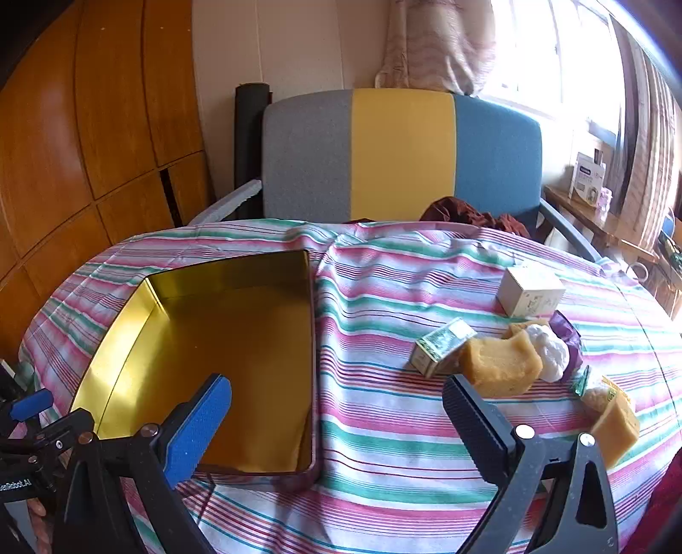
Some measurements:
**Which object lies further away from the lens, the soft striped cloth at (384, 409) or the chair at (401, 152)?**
chair

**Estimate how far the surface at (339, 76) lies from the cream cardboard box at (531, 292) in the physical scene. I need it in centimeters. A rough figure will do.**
117

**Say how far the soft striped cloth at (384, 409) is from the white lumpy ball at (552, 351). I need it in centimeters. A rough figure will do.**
18

